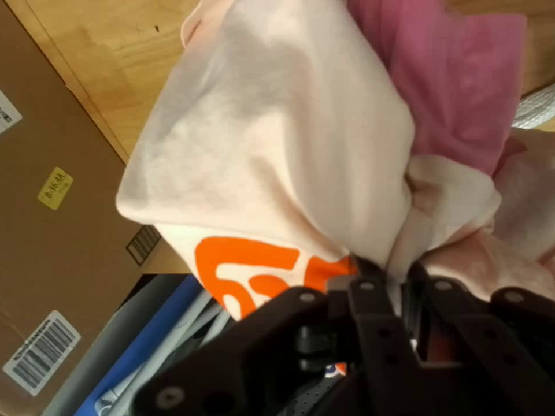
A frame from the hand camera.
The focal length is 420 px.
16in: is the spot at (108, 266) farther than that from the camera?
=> Yes
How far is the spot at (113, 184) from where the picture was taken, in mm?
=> 594
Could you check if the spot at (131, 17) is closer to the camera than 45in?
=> Yes
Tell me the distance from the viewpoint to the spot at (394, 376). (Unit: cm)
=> 8.1
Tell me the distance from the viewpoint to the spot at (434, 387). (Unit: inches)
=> 3.4
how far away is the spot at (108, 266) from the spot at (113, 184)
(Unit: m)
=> 0.110
